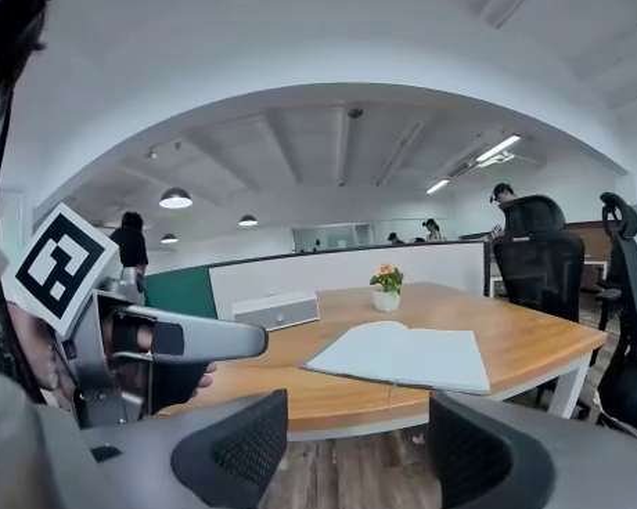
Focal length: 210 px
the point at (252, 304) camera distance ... 60.5 cm
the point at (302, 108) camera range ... 330.0 cm
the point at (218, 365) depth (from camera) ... 37.7 cm
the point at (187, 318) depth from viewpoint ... 12.3 cm
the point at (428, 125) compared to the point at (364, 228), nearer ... the point at (428, 125)
